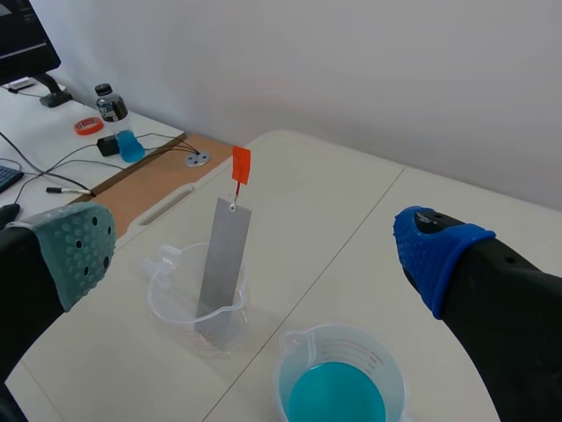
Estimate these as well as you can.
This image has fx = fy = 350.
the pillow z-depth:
No pillow in this image
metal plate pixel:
[224, 264]
